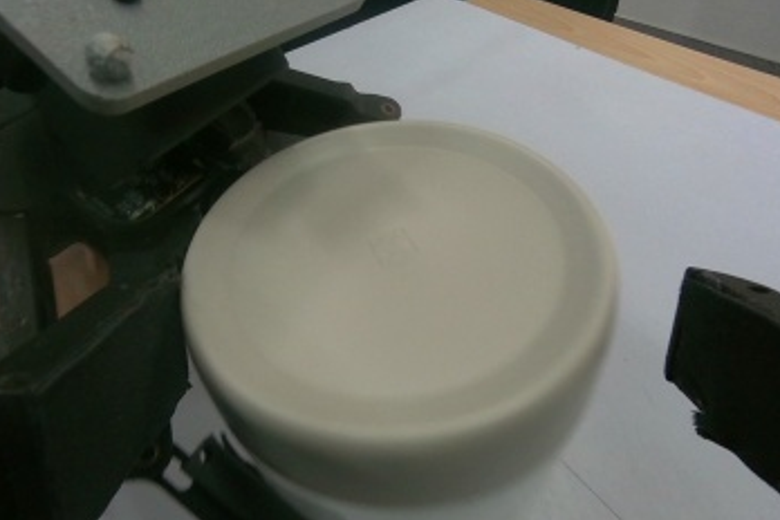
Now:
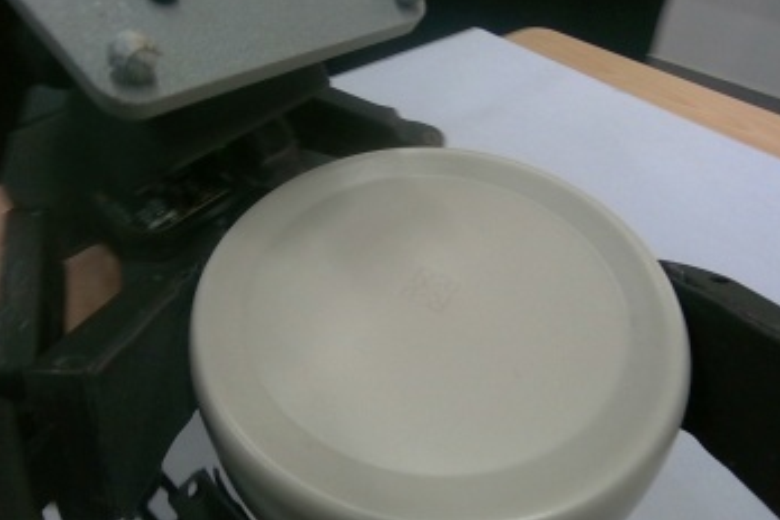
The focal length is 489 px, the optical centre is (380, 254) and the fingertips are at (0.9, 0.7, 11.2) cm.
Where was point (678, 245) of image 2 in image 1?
[636, 190]
